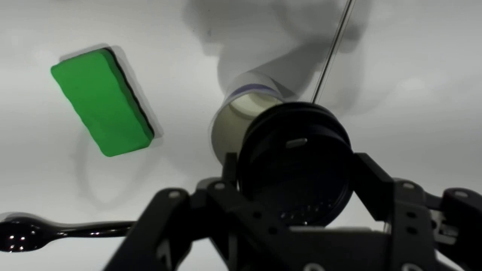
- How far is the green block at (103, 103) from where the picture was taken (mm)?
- Roughly 267 mm
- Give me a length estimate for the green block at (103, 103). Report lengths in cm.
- Roughly 10.3 cm
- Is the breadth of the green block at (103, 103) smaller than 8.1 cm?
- Yes
